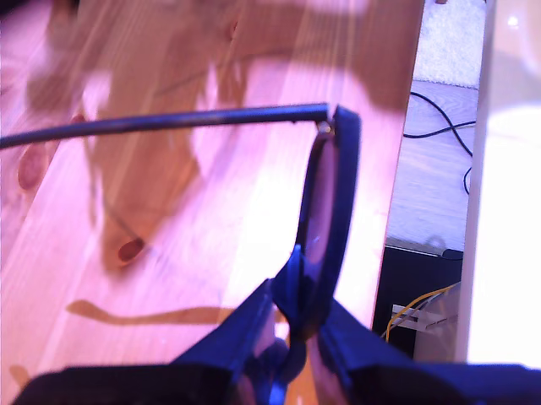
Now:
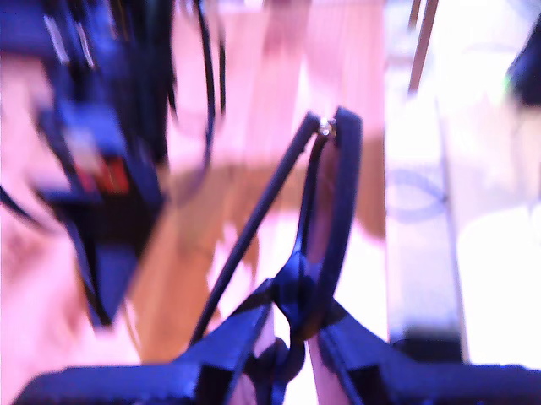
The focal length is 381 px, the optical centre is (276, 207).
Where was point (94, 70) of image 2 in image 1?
out of view
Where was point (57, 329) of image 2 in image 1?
[13, 196]
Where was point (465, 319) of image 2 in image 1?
[472, 240]
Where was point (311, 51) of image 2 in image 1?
out of view
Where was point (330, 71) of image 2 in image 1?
out of view
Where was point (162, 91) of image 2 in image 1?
moved
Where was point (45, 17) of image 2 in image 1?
out of view
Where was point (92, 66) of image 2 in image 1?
out of view
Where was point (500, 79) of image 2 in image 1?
out of view
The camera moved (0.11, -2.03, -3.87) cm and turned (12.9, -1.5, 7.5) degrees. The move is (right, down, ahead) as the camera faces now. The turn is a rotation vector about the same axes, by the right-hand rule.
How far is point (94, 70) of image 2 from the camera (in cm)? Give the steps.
Same point in image 1: out of view, so can't triangulate
Estimated depth ~ 17.8 cm
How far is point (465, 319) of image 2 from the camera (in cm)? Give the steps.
Same point in image 1: (472, 240)
Lens distortion: small
Corrected for the turn = (472, 240) rotated by (-12.9, 1.5, -7.5) degrees = (501, 302)
Parallax in x = 501 - 465 = 36 px
Pixels from centre = 501 - 276 = 225 px
Depth = (focal length * move right - pixels from centre * move ahead) / parallax = (381 * 0.11 - 225 * (-3.87)) / 36 = (41.91 - (-870.75)) / 36 = 912.66 / 36 = 25.4 cm
